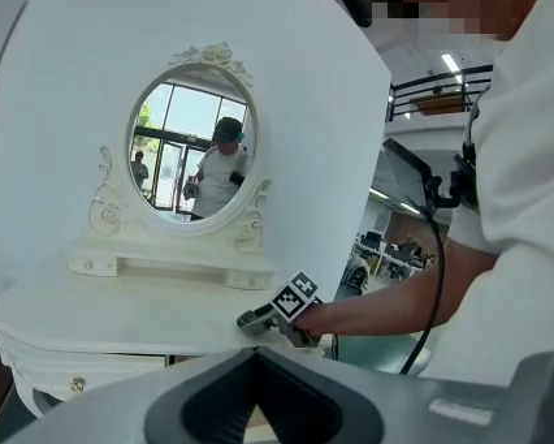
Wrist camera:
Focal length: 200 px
the table located at column 128, row 314 distance from lens:
14.4 inches
the table located at column 128, row 314 to the point at column 143, row 192 dist:
17.2 inches
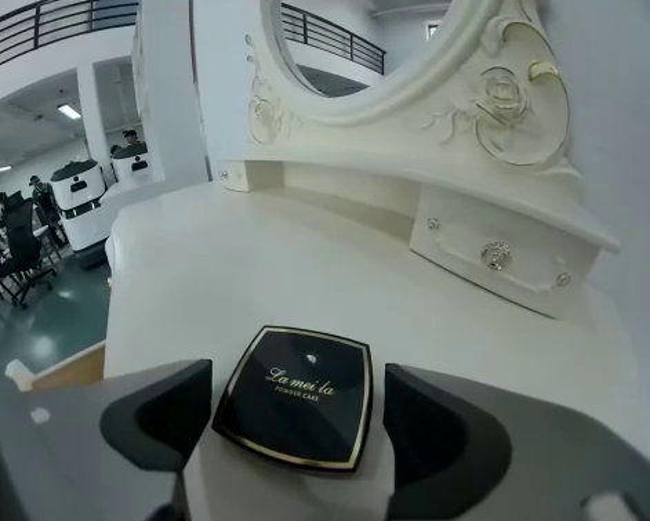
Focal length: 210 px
the tabletop located at column 272, row 266 distance from lens:
8.4 inches
the tabletop located at column 272, row 266 to the compact located at column 296, row 395 dist:
5.6 inches
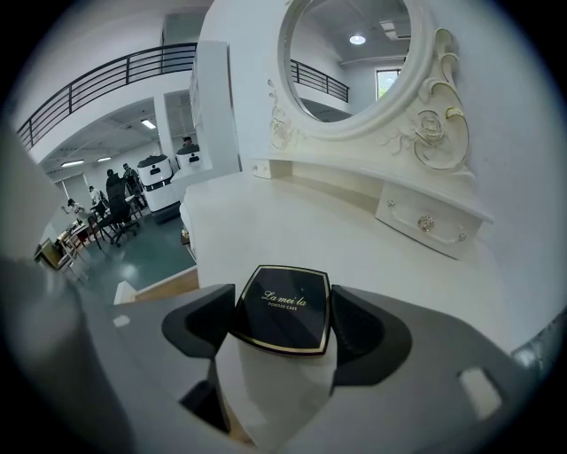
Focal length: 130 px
the point at column 228, row 276 distance from lens:
6.2 inches
the black square compact located at column 284, row 310 to the white dressing table located at column 291, row 222 dist:
6.7 inches
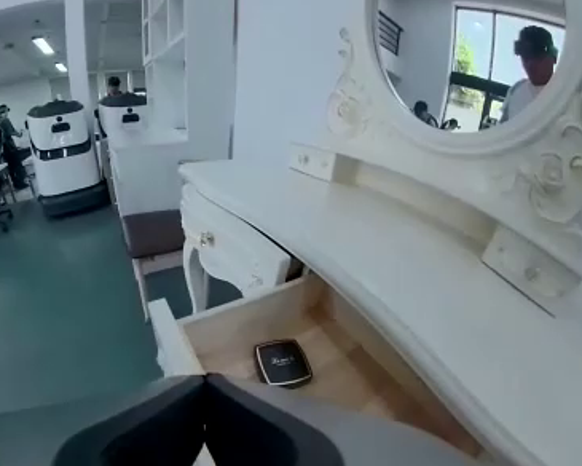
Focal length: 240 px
the point at column 385, row 101 distance from lens:
24.2 inches
the point at column 385, row 361 to the point at column 67, row 230 dist:
88.7 inches
